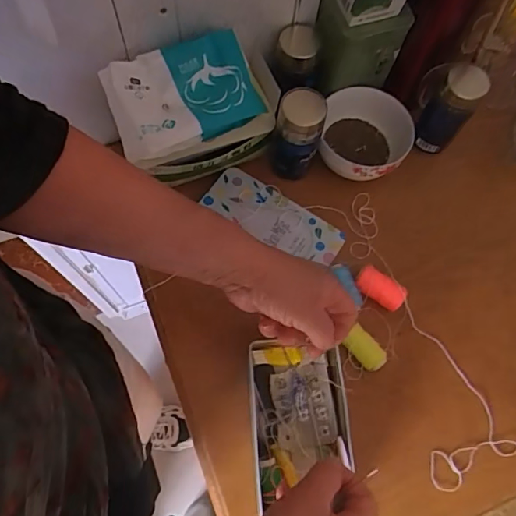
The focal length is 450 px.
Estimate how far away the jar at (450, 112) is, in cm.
52.1
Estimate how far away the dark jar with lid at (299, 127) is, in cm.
50.0
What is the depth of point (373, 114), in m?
0.516
